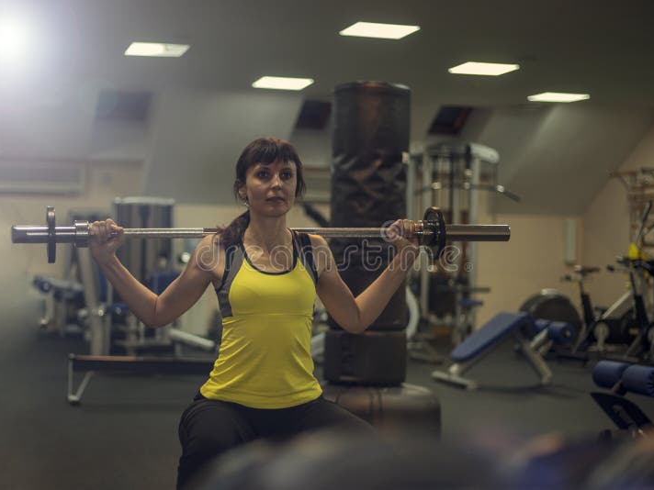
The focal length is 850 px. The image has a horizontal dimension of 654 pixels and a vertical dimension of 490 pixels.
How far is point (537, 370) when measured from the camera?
5.75 m

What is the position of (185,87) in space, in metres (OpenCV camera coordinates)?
(-1.24, -1.38, 7.46)

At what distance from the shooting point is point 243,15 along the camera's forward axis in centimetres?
495

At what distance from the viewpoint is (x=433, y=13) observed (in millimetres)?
4866

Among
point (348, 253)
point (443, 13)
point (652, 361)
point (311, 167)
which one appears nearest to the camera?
point (348, 253)

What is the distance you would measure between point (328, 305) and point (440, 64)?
473 centimetres

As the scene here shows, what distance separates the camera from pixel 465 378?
601 cm

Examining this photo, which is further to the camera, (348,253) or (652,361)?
(652,361)

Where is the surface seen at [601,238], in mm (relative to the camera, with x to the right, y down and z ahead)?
(2986, -75, 9264)

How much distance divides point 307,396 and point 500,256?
312 inches

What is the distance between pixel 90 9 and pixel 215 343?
8.78 ft

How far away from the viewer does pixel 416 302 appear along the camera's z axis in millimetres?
7033

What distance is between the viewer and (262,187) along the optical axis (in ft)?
5.93

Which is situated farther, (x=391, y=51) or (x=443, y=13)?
(x=391, y=51)

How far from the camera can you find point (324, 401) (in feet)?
5.73

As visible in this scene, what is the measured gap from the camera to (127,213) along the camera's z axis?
19.9ft

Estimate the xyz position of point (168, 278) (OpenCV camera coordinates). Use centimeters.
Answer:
(-111, 23, 597)

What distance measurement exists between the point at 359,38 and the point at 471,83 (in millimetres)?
1879

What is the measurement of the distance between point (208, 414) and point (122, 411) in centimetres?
315

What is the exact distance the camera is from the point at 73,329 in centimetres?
809

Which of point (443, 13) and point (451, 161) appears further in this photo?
point (451, 161)

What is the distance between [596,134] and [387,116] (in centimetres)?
595

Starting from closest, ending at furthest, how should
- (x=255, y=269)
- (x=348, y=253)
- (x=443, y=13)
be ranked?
(x=255, y=269)
(x=348, y=253)
(x=443, y=13)
